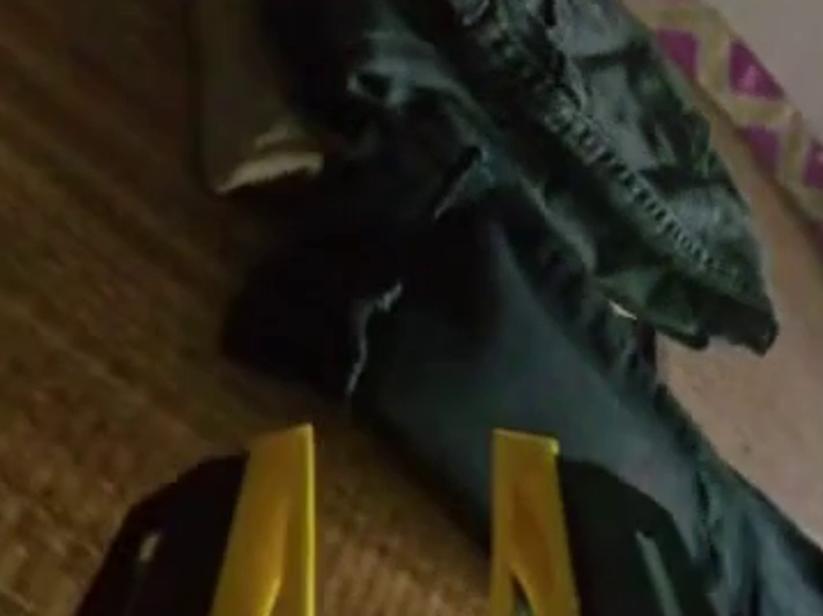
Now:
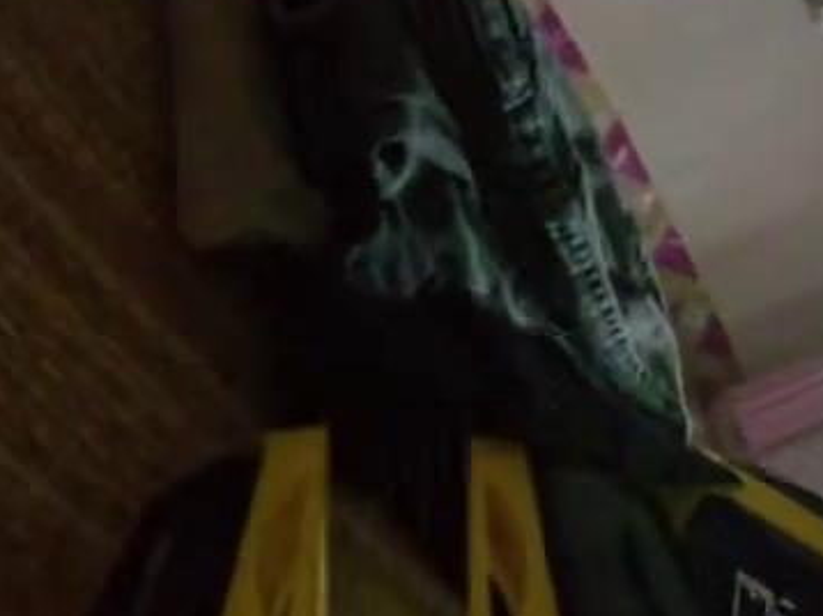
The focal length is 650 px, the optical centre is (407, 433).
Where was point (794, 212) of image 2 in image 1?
out of view
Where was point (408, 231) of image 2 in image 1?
[409, 147]
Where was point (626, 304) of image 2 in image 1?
[672, 190]
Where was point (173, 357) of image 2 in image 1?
[211, 275]
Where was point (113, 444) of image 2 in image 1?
[156, 339]
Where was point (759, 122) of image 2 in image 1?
out of view
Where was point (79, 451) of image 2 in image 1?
[127, 344]
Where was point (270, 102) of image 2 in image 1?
[272, 66]
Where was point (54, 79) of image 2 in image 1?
[101, 87]
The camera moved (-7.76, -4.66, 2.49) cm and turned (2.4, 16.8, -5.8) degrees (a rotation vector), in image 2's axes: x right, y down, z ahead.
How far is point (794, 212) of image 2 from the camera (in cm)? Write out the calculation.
Match in image 1: out of view, so can't triangulate
Depth ≈ 220.0 cm
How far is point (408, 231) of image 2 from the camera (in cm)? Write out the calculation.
Match in image 1: (409, 147)
Lens distortion: too large to triangulate
Depth ≈ 29.3 cm
